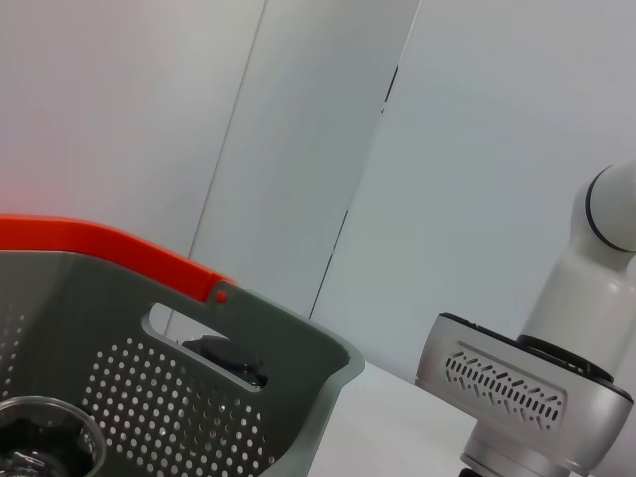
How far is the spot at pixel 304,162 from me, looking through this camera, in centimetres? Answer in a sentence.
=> Along the camera's viewing axis, the spot at pixel 304,162 is 77.9 centimetres out.
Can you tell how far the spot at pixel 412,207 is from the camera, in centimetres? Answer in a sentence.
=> In camera coordinates, the spot at pixel 412,207 has a depth of 90.5 centimetres.
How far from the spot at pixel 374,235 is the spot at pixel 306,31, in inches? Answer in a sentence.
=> The 3D distance between the spot at pixel 306,31 and the spot at pixel 374,235 comes to 14.1 inches.
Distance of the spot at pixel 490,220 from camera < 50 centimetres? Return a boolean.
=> False
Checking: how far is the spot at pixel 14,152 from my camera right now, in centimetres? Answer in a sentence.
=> The z-distance from the camera to the spot at pixel 14,152 is 41.6 centimetres.
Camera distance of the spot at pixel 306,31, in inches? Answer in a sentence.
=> The spot at pixel 306,31 sits 26.4 inches from the camera.
